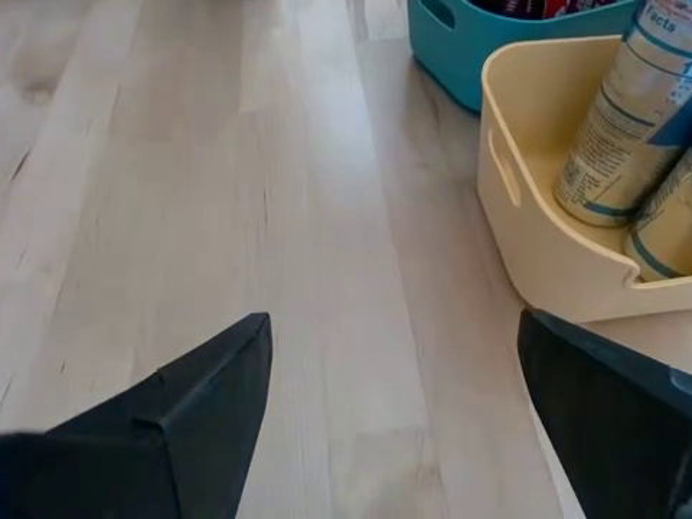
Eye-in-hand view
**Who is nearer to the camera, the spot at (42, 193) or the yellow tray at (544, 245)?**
The yellow tray at (544, 245), I think.

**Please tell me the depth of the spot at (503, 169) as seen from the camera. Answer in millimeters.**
Estimated at 226 millimeters.

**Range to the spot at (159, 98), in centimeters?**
Its depth is about 35.8 centimeters.

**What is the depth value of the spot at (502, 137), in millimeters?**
Depth: 214 millimeters.

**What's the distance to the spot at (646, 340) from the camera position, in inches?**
It's roughly 9.2 inches from the lens.

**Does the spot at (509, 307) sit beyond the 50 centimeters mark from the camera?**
nope

